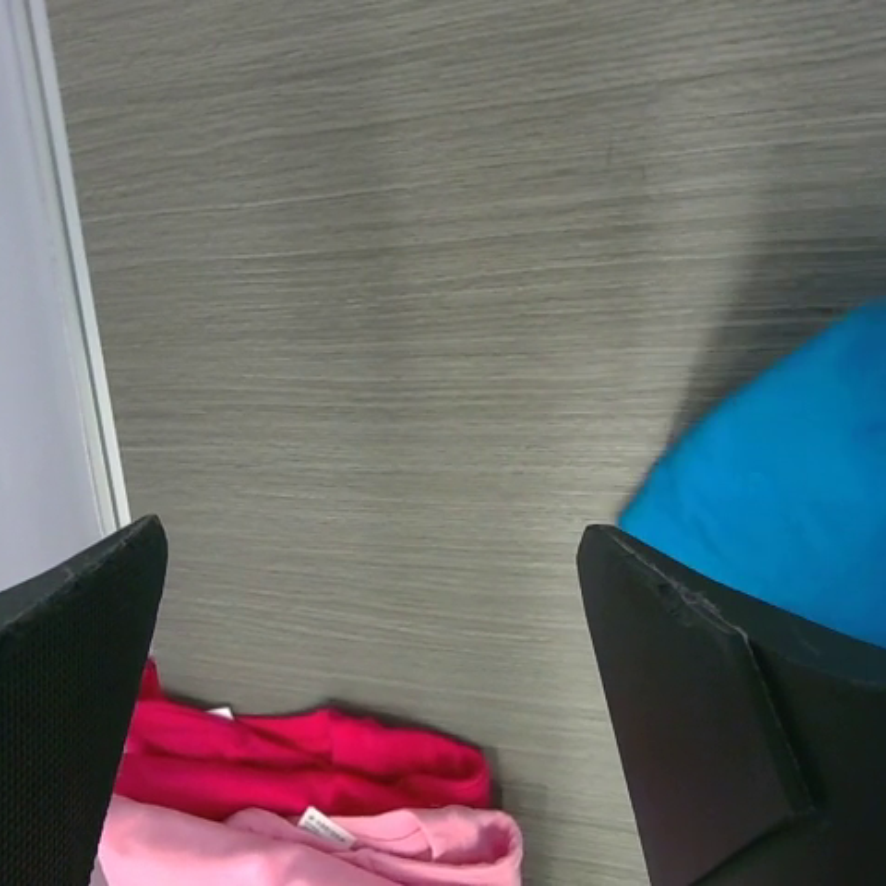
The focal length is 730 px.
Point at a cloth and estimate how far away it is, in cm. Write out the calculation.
Location: (194, 761)
Endpoints: (297, 815), (322, 710)
Span in pixels = √((322 − 297)² + (815 − 710)²) = 108 px
Physical span ≈ 5.8 cm
Distance from the camera = focal length × physical span / span in pixels = 730 × 5.8 / 108 = 39.2 cm
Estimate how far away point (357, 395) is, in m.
0.35
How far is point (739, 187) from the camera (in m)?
0.28
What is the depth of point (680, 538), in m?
0.29
